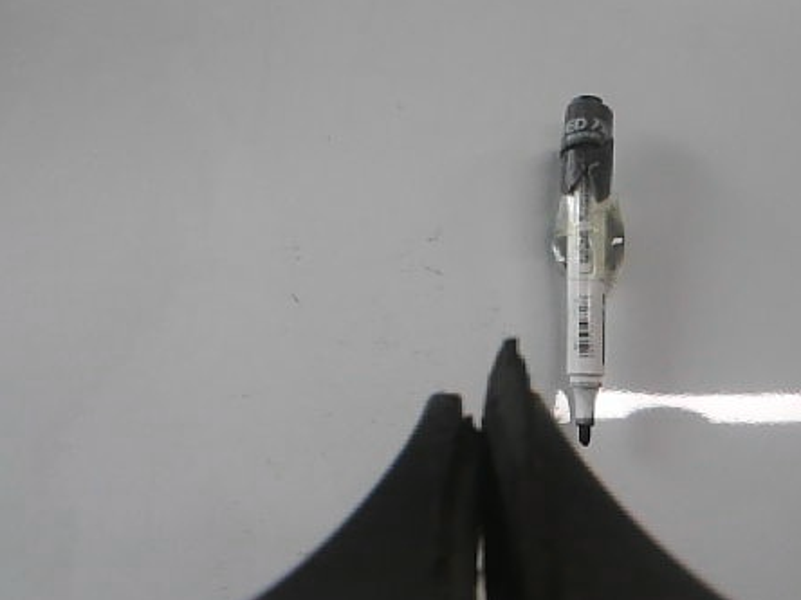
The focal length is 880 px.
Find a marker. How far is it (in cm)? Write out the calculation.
Position in the image: (589, 222)
Edge pixels: (588, 96), (588, 442)
Size in the image = 442 - 96 = 346 px
Actual size ~ 13.6 cm
Distance from the camera = focal length * actual size / size in the image = 880 * 13.6 / 346 = 34.6 cm
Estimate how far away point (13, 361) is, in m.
0.358
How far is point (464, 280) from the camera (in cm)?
36.6
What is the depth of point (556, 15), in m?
0.393
